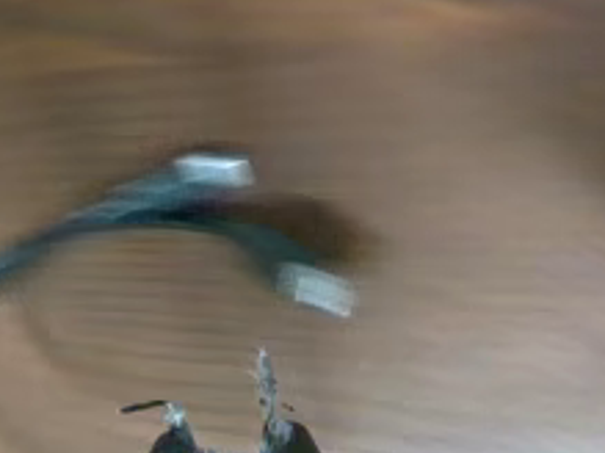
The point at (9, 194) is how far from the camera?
25 cm

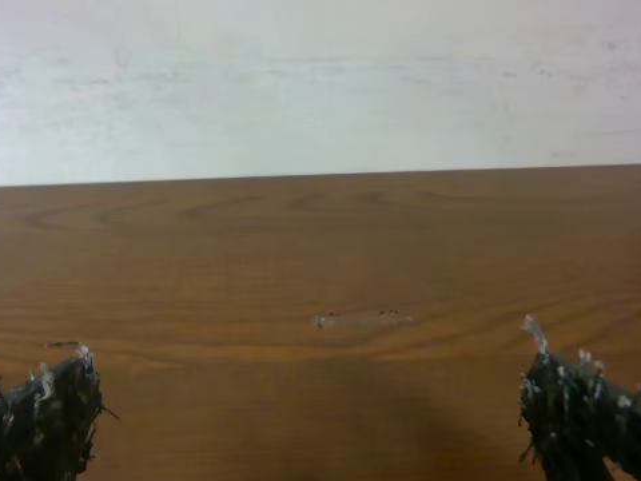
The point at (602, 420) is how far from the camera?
7 cm

